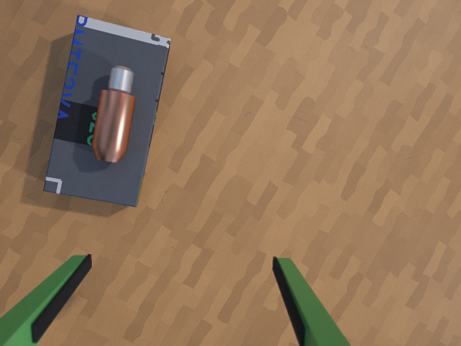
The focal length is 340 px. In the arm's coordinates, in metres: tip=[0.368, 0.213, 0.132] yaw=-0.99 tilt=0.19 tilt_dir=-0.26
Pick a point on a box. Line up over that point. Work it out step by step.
Box: at (81, 105)
Going straight down, the gripper lands at: (173, 209)
Gap right in the image ≈ -0.051 m
Gap up in the image ≈ 0.062 m
Image right, in the arm's axes = (cos(yaw), sin(yaw)) = (cos(-0.99), sin(-0.99)) = (0.549, -0.836)
Image up, in the arm's axes = (-sin(yaw), cos(yaw)) = (0.836, 0.549)
Move = gap right * image right + gap up * image up = -0.051 * (0.549, -0.836) + 0.062 * (0.836, 0.549) = (0.024, 0.077) m
Target = tip + move = (0.368, 0.213) + (0.024, 0.077) = (0.392, 0.290) m
Distance to move = sqrt(0.024^2 + 0.077^2) = 0.081 m
Lined up to begin with (within 0.02 m)? 0.081 >= 0.02, so no
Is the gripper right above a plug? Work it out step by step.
Plug: at (114, 116)
Going straight down, the gripper lands at: (173, 209)
Gap right in the image ≈ -0.031 m
Gap up in the image ≈ 0.056 m
Image right, in the arm's axes = (cos(yaw), sin(yaw)) = (cos(-0.99), sin(-0.99)) = (0.549, -0.836)
Image up, in the arm's axes = (-sin(yaw), cos(yaw)) = (0.836, 0.549)
Move = gap right * image right + gap up * image up = -0.031 * (0.549, -0.836) + 0.056 * (0.836, 0.549) = (0.030, 0.057) m
Target = tip + move = (0.368, 0.213) + (0.030, 0.057) = (0.398, 0.270) m
Distance to move = sqrt(0.030^2 + 0.057^2) = 0.064 m
Lined up (within 0.02 m)? 0.064 >= 0.02, so no
